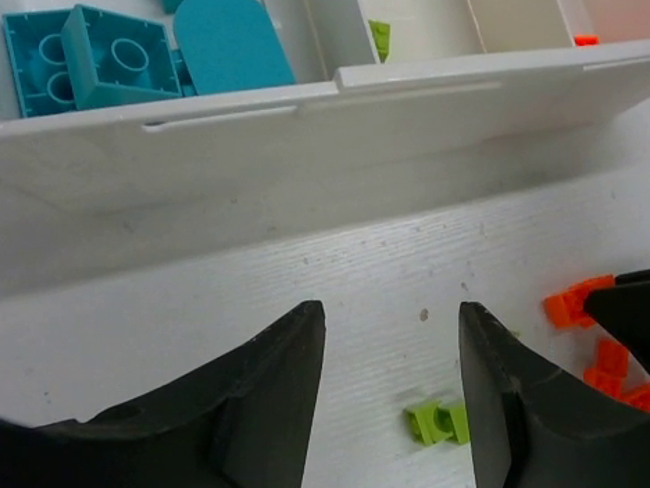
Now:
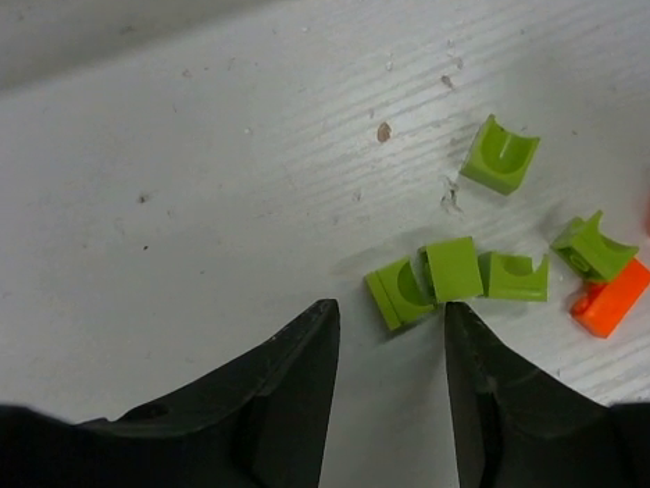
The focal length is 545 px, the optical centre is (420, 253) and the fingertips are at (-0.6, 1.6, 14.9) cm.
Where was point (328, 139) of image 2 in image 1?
[388, 314]
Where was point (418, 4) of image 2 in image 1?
[450, 236]
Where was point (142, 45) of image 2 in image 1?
[280, 238]
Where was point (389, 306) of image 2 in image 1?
[426, 431]
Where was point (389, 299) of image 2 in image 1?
[426, 427]
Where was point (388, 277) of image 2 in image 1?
[425, 411]
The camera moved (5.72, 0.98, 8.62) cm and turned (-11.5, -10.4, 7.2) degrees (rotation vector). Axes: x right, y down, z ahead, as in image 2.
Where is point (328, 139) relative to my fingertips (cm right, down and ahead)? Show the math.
Same point in image 1: (388, 314)
Lens distortion: small
With the camera's turn undone = (388, 314) rotated by (11.5, 10.4, -7.2) degrees = (488, 202)
Parallax in x = 488 - 328 = 160 px
Pixels from centre = 488 - 420 = 68 px
Depth = (focal length * move right - pixels from centre * move ahead) / parallax = (545 * 5.72 - 68 * 8.62) / 160 = (3117.4 - 586.16) / 160 = 2531.24 / 160 = 15.8 cm
Right of the camera = (x - centre x) * depth / focal length = (328 - 420) * 15.8 / 545 = -2.7 cm
Down from the camera = (y - centre y) * depth / focal length = (139 - 253) * 15.8 / 545 = -3.3 cm
Offset = (right, down, depth) - fingertips = (-2.7, -3.3, 15.8) - (-0.6, 1.6, 14.9) = (-2.1, -4.9, 0.9) cm
Would the fingertips close on that exact spot? no
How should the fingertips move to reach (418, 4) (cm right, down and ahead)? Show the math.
Same point in image 1: (450, 236)
Lens distortion: small
With the camera's turn undone = (450, 236) rotated by (11.5, 10.4, -7.2) degrees = (544, 112)
Parallax in x = 544 - 418 = 126 px
Pixels from centre = 544 - 420 = 124 px
Depth = (focal length * move right - pixels from centre * move ahead) / parallax = (545 * 5.72 - 124 * 8.62) / 126 = (3117.4 - 1068.88) / 126 = 2048.52 / 126 = 16.3 cm
Right of the camera = (x - centre x) * depth / focal length = (418 - 420) * 16.3 / 545 = -0.1 cm
Down from the camera = (y - centre y) * depth / focal length = (4 - 253) * 16.3 / 545 = -7.4 cm
Offset = (right, down, depth) - fingertips = (-0.1, -7.4, 16.3) - (-0.6, 1.6, 14.9) = (0.5, -9.0, 1.4) cm
Would the fingertips close on that exact spot? no
